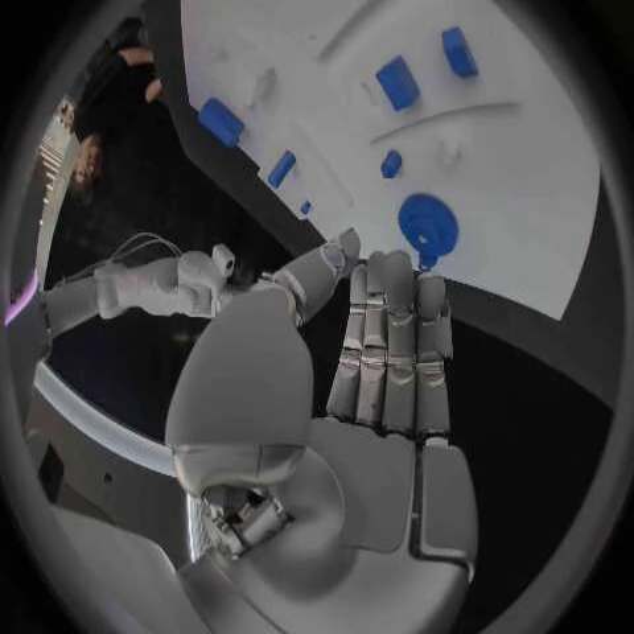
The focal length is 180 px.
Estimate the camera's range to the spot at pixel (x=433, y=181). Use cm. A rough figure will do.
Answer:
11
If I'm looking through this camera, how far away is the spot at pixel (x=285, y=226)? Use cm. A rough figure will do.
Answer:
50
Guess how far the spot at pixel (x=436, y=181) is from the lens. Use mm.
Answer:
111
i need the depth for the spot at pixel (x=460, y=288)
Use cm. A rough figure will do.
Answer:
20
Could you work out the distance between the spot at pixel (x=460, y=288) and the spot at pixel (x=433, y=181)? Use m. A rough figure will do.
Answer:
0.14
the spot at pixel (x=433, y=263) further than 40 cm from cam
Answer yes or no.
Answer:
No
